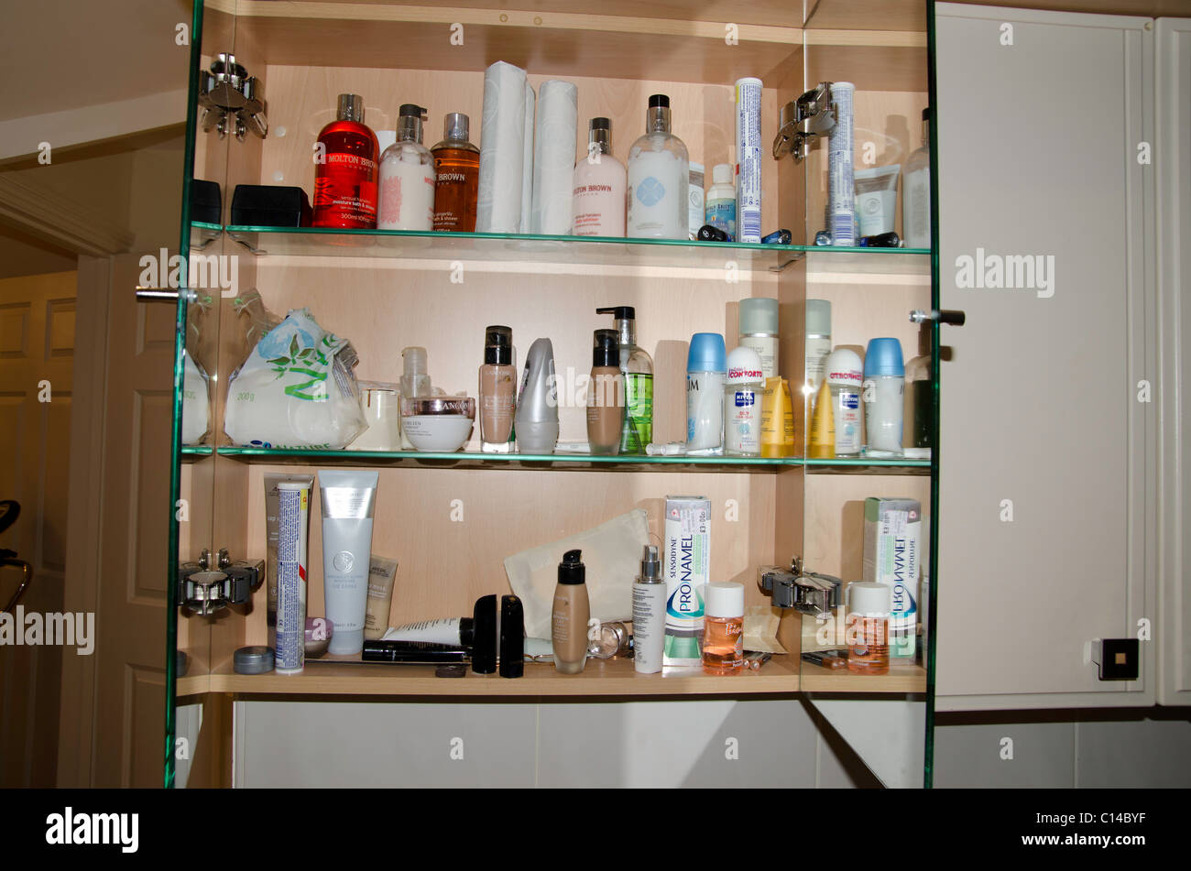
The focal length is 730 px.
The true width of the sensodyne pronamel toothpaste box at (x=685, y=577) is 5 cm.
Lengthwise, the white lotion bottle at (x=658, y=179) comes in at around 16 cm.
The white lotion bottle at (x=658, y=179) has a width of 7 cm.
